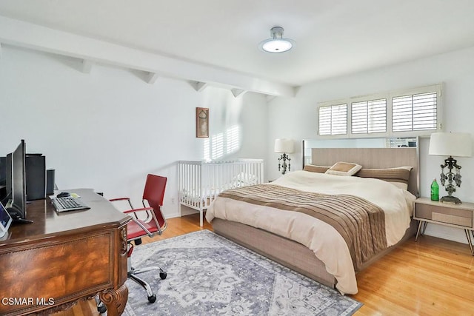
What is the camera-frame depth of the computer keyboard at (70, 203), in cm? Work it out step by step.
Edges: (54, 208), (89, 206)
Actual size across the view ≈ 23.9 cm
Apparent size = √((89 - 54)² + (208 - 206)²) = 35 px
Focal length ≈ 260 px
Depth = focal length · actual size / apparent size = 260 · 23.9 / 35 = 177.5 cm
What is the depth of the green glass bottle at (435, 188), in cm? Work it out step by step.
Edges: (434, 178), (435, 201)
Actual size across the view ≈ 28.9 cm
Apparent size = √((435 - 434)² + (201 - 178)²) = 23 px
Depth = focal length · actual size / apparent size = 260 · 28.9 / 23 = 326.7 cm
